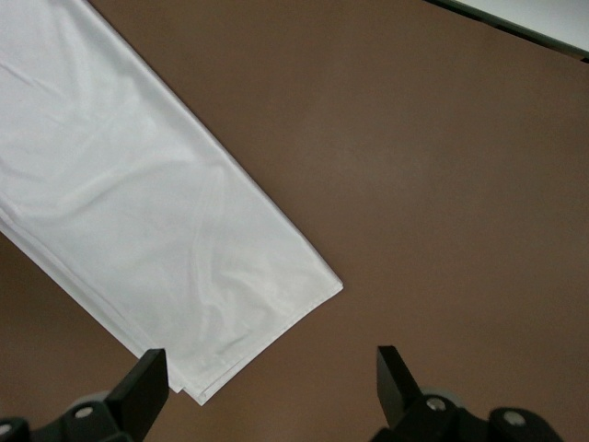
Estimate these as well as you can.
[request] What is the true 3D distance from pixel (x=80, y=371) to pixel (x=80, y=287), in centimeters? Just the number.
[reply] 16
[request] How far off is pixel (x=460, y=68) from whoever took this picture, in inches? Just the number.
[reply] 22
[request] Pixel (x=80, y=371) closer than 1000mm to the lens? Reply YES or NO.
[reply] YES
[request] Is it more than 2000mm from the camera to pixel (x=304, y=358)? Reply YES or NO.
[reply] NO
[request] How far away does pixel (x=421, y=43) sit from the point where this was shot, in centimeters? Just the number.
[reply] 56
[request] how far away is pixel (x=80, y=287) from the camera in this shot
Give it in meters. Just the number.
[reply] 0.59
